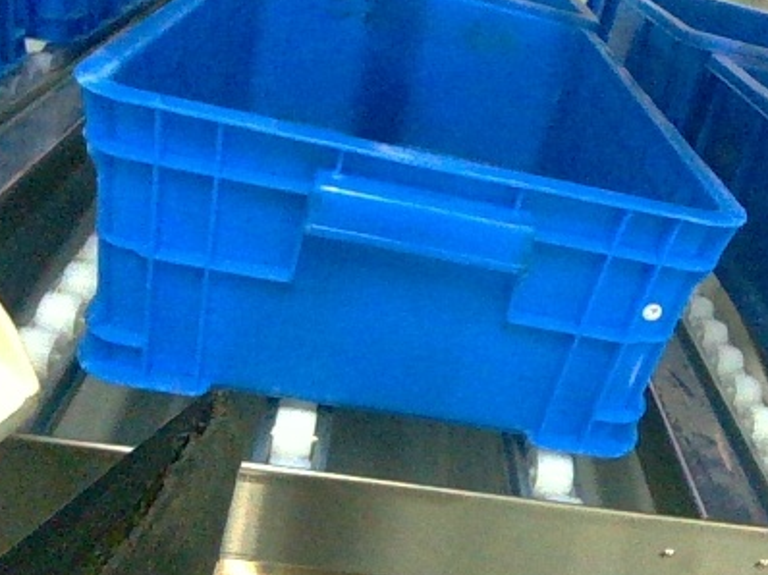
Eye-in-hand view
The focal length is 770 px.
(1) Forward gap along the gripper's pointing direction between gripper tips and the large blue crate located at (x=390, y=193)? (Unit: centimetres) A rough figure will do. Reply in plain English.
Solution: 23 cm ahead.
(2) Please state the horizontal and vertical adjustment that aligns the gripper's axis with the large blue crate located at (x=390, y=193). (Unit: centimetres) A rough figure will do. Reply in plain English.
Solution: The gripper should go 5 cm left and 8 cm down.
